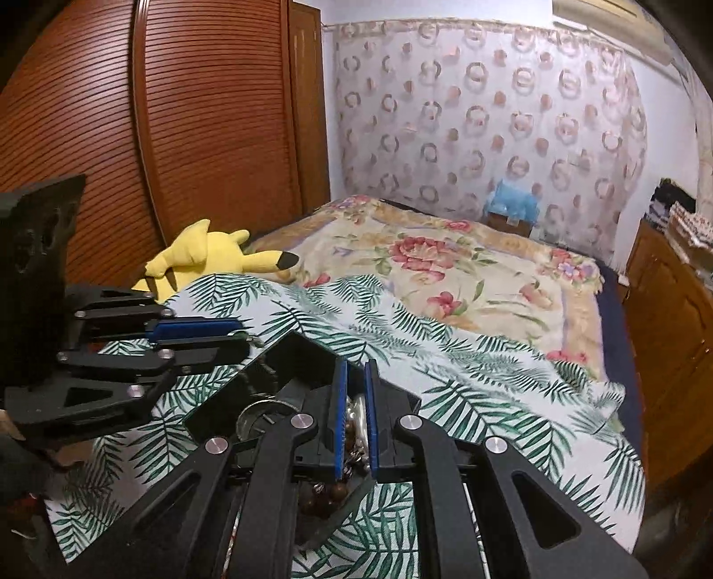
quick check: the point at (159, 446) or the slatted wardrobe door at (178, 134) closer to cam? The point at (159, 446)
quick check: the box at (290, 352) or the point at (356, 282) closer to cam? The box at (290, 352)
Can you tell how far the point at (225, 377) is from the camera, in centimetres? 26.5 centimetres
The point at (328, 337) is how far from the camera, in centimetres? 30.5 centimetres
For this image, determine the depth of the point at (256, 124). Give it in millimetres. 933 millimetres
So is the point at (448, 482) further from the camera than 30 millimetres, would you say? Yes
